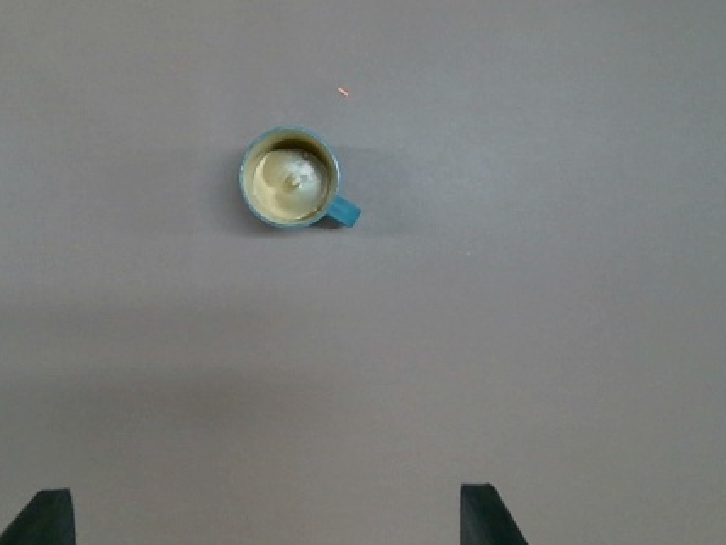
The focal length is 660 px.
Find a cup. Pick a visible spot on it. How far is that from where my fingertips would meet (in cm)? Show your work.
Where the fingertips would meet: at (268, 498), depth ~ 16.4 cm
Cup: at (290, 172), depth ~ 62.5 cm
Forward = object depth - fingertip depth = 62.5 - 16.4 = 46.1 cm
Right of the fingertips ~ -0.9 cm
Down from the fingertips ~ -14.2 cm
Total distance = sqrt(forward**2 + right**2 + down**2) = sqrt(46.1**2 + (-0.9)**2 + (-14.2)**2) = 48.2 cm
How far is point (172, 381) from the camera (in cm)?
64.1
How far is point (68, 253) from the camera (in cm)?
63.4
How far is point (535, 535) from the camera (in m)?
0.649
